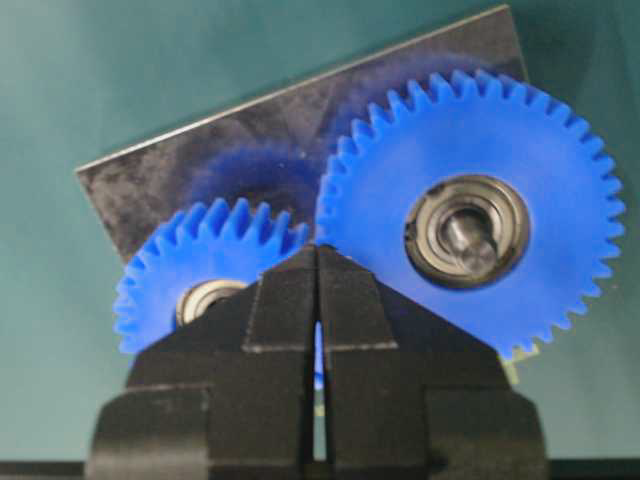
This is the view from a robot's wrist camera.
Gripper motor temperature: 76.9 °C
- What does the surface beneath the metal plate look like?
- It is a plain, smooth teal-green surface.
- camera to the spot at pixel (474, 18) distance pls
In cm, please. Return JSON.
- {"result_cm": 19.2}
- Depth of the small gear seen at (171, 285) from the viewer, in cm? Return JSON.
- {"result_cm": 18.3}
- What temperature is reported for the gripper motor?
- The gripper motor temperature is 76.9 °C.
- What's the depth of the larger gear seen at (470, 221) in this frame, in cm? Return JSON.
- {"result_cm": 17.2}
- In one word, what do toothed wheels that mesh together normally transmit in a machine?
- Rotation
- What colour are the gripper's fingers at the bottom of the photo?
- Black or dark grey
